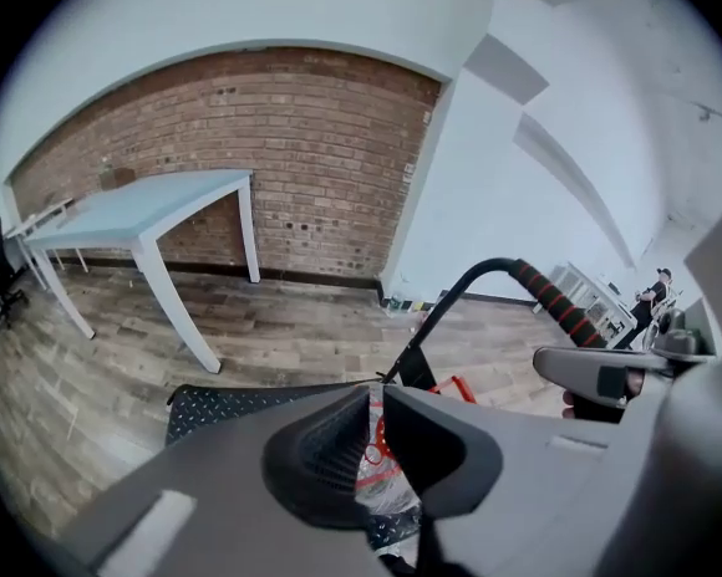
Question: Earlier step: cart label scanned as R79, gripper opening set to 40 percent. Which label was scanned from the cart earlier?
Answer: The cart label was scanned as R79.

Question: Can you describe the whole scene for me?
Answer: A dark-tipped gripper fills the bottom of a wide fisheye view, with a black patterned surface and a bent handle with a dark, red-striped grip just beyond it. Behind them, a light-topped table with white legs stands on a wood-look floor near a brick wall framed by white. On the far right, a person in dark clothes and a cap is near some white furniture.

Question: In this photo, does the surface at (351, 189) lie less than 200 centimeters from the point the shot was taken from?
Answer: Yep.

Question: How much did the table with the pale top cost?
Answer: Can't tell from the photo.

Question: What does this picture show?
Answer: It shows a fisheye view past a gripper into a room with wood-look flooring, a pale table, a brick section of wall and a cart-like handle.

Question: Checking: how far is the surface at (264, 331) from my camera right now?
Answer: Around 100.2 centimeters.

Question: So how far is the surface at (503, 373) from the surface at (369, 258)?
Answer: Around 127.9 centimeters.

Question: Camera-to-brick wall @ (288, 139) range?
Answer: Around 81.4 centimeters.

